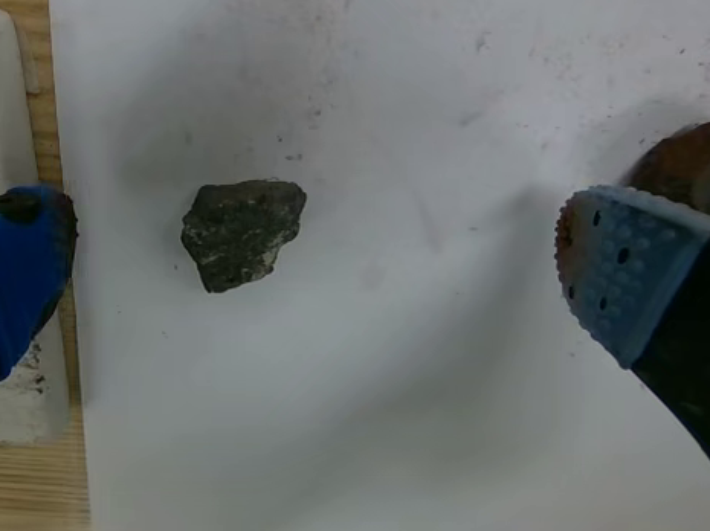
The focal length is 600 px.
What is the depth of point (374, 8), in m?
0.11
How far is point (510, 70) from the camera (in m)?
0.11
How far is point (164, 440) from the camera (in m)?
0.16
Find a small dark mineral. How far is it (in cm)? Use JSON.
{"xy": [238, 226], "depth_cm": 10.9}
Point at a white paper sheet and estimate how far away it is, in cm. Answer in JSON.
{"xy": [438, 40], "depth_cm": 10.9}
